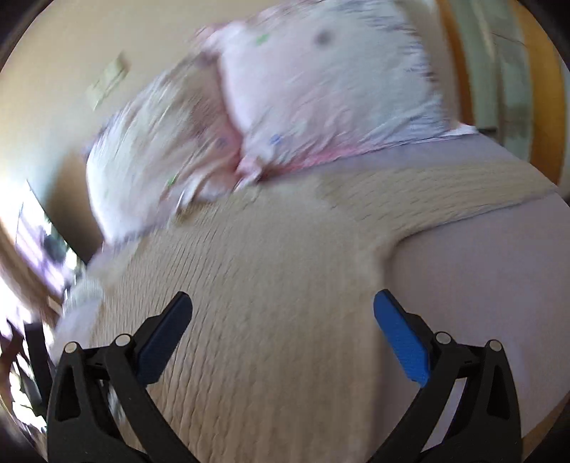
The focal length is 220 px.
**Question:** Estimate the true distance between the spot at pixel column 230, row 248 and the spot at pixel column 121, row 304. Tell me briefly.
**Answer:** Best guess: 243 mm.

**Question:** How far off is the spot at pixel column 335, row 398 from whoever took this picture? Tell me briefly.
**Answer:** 120 mm or so.

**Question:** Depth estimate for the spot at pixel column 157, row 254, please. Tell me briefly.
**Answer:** Close to 376 mm.

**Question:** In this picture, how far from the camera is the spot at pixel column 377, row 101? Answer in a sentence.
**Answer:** It's about 299 mm away.

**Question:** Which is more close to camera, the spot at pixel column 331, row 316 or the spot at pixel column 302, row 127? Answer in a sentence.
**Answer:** That's the spot at pixel column 331, row 316.

